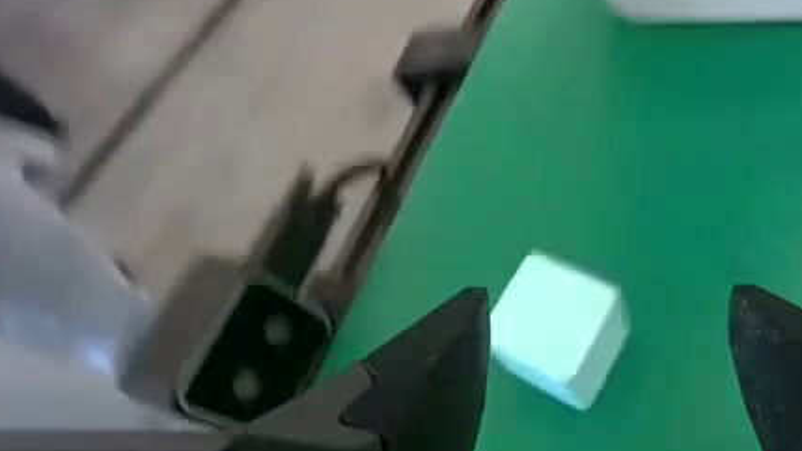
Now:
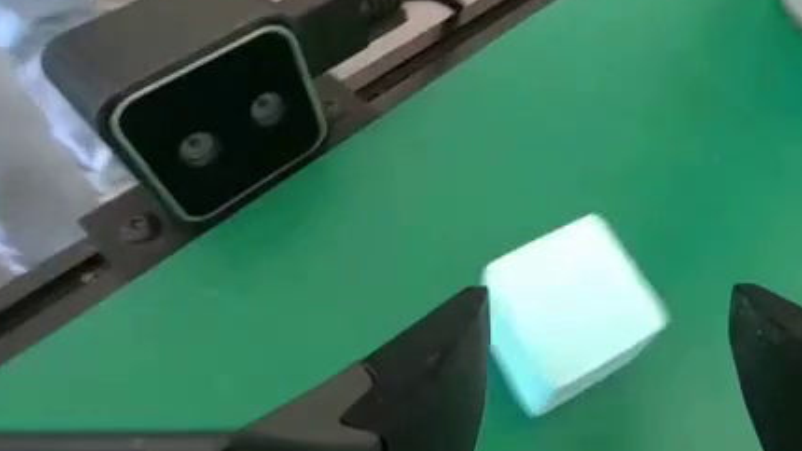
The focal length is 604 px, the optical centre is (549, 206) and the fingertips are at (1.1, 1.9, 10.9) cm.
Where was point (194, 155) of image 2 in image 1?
[247, 392]
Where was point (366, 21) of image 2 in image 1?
[316, 225]
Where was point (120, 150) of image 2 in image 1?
[191, 416]
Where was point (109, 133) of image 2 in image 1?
[180, 408]
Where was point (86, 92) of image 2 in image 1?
[156, 388]
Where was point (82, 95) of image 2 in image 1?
[155, 393]
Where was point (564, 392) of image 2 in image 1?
[579, 383]
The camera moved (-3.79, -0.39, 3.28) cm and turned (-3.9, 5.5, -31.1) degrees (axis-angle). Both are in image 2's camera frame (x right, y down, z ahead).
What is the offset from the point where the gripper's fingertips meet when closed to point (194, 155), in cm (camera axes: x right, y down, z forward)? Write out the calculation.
Same point in image 1: (247, 392)
Lens distortion: small
With the camera's turn undone = (247, 392) rotated by (3.9, -5.5, 31.1) degrees = (130, 153)
Disparity in x = 130 - 194 = -64 px
Pixels from centre = 130 - 549 = -419 px
Depth = (focal length * move right - pixels from centre * move ahead) / disparity = (604 * (-3.79) - (-419) * 3.28) / (-64) = (-2289.16 - (-1374.32)) / (-64) = -914.84 / (-64) = 14.3 cm
Right of the camera = (x - centre x) * depth / focal length = (194 - 549) * 14.3 / 604 = -8.4 cm
Down from the camera = (y - centre y) * depth / focal length = (155 - 206) * 14.3 / 604 = -1.2 cm
From the fingertips = (right, down, depth) - fingertips = (-8.4, -1.2, 14.3) - (1.1, 1.9, 10.9) = (-9.5, -3.1, 3.4) cm
If I closed now, would that point be between the fingertips? no
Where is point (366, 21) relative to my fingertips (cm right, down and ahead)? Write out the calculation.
Same point in image 1: (316, 225)
Lens distortion: small
With the camera's turn undone = (316, 225) rotated by (3.9, -5.5, 31.1) degrees = (284, 41)
Disparity in x = 284 - 366 = -82 px
Pixels from centre = 284 - 549 = -265 px
Depth = (focal length * move right - pixels from centre * move ahead) / disparity = (604 * (-3.79) - (-265) * 3.28) / (-82) = (-2289.16 - (-869.2)) / (-82) = -1419.96 / (-82) = 17.3 cm
Right of the camera = (x - centre x) * depth / focal length = (366 - 549) * 17.3 / 604 = -5.2 cm
Down from the camera = (y - centre y) * depth / focal length = (21 - 206) * 17.3 / 604 = -5.3 cm
From the fingertips = (right, down, depth) - fingertips = (-5.2, -5.3, 17.3) - (1.1, 1.9, 10.9) = (-6.3, -7.2, 6.4) cm
If I closed now, would that point be between the fingertips? no
